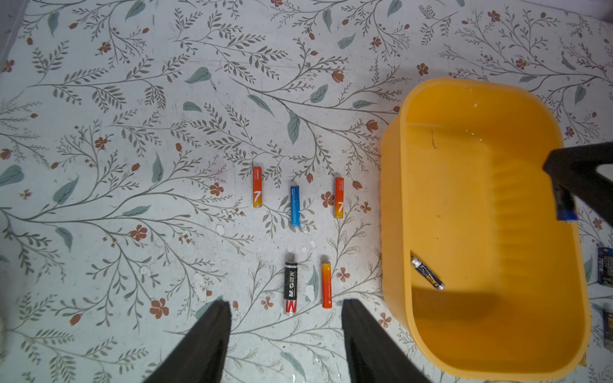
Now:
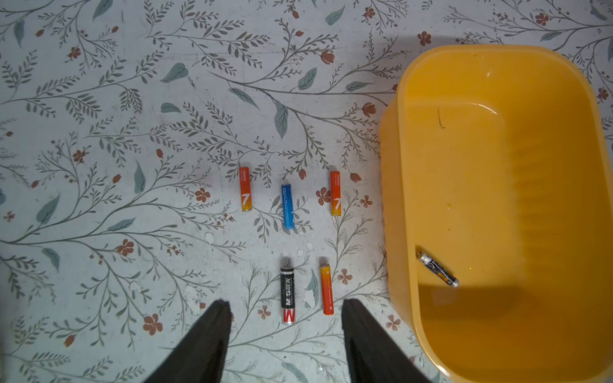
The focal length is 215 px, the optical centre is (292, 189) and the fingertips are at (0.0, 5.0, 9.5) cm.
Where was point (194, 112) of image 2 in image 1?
[214, 112]
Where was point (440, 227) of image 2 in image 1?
[430, 235]
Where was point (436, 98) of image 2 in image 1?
[432, 121]
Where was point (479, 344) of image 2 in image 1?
[461, 342]
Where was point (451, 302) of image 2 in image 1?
[437, 304]
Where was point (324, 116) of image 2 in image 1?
[332, 128]
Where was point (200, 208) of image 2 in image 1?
[214, 201]
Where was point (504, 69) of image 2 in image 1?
[489, 103]
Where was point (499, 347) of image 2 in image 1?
[478, 345]
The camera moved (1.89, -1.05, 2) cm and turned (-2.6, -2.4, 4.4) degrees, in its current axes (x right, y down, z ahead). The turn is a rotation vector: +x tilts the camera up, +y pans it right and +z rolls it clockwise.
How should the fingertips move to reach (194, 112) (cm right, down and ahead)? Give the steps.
In image 1: (214, 112)
Lens distortion: small
With the camera's turn undone = (214, 112) rotated by (2.6, 2.4, -4.4) degrees = (217, 108)
Parallax in x = 217 - 194 = 23 px
Pixels from centre = 217 - 292 = -75 px
Depth = (focal length * move right - pixels from centre * move ahead) / parallax = (215 * 1.89 - (-75) * 2) / 23 = (406.35 - (-150)) / 23 = 556.35 / 23 = 24.2 cm
Right of the camera ≈ -11.0 cm
Down from the camera ≈ -8.2 cm
From the fingertips = (right, down, depth) - fingertips = (-11.0, -8.2, 24.2) - (0.0, 5.0, 9.5) = (-11.0, -13.2, 14.7) cm
If I closed now, would that point be between the fingertips? no
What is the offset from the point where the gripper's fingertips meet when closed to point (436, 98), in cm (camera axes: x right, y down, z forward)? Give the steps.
In image 1: (432, 121)
Lens distortion: small
With the camera's turn undone = (432, 121) rotated by (2.6, 2.4, -4.4) degrees = (441, 97)
Parallax in x = 441 - 436 = 5 px, too small to triangulate
Depth by eye ≈ 23.1 cm
Right of the camera ≈ 15.6 cm
Down from the camera ≈ -9.2 cm
From the fingertips = (right, down, depth) - fingertips = (15.6, -9.2, 23.1) - (0.0, 5.0, 9.5) = (15.6, -14.2, 13.6) cm
If I closed now, would that point be between the fingertips? no
